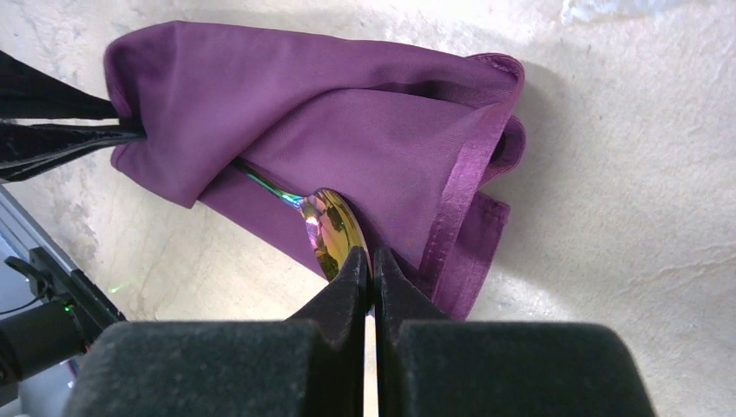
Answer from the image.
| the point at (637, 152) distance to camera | 5 in |
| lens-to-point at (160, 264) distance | 12 in |
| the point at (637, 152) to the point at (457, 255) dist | 3 in |
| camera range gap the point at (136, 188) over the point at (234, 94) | 4 in |
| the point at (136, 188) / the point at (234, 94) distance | 6 in |
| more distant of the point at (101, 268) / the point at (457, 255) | The point at (101, 268) |
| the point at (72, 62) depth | 12 in |
